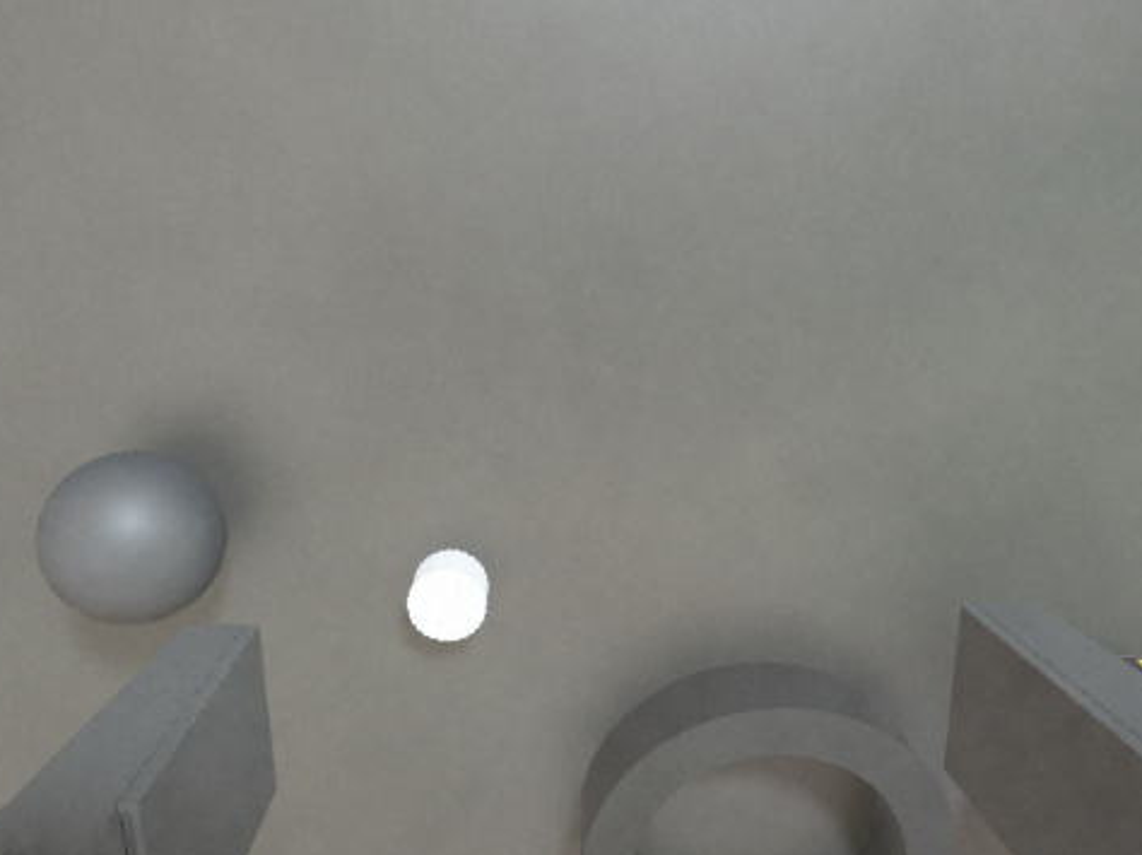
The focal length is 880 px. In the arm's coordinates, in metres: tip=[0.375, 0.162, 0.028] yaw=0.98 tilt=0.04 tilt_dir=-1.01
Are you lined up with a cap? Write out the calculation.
Cap: at (449, 596)
Where the gripper would land: (571, 436)
Error right in the picture ≈ -0.034 m
Error up in the picture ≈ -0.039 m
Picture right, in the arm's axes = (cos(yaw), sin(yaw)) = (cos(0.98), sin(0.98)) = (0.557, 0.830)
Picture up, in the arm's axes = (-sin(yaw), cos(yaw)) = (-0.830, 0.557)
Move = error right · picture right + error up · picture up = -0.034 · (0.557, 0.830) + (-0.039) · (-0.830, 0.557) = (0.013, -0.050) m
Target = tip + move = (0.375, 0.162) + (0.013, -0.050) = (0.388, 0.112) m
Distance to move = √(0.013² + (-0.050)²) = 0.052 m
Lined up (within 0.02 m)? 0.052 ≥ 0.02, so no
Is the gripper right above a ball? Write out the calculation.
Ball: at (131, 538)
Where the gripper would land: (571, 436)
Error right in the picture ≈ -0.101 m
Error up in the picture ≈ -0.011 m
Picture right, in the arm's axes = (cos(yaw), sin(yaw)) = (cos(0.98), sin(0.98)) = (0.557, 0.830)
Picture up, in the arm's axes = (-sin(yaw), cos(yaw)) = (-0.830, 0.557)
Move = error right · picture right + error up · picture up = -0.101 · (0.557, 0.830) + (-0.011) · (-0.830, 0.557) = (-0.047, -0.090) m
Target = tip + move = (0.375, 0.162) + (-0.047, -0.090) = (0.328, 0.072) m
Distance to move = √((-0.047)² + (-0.090)²) = 0.102 m
Lined up (within 0.02 m)? 0.102 ≥ 0.02, so no
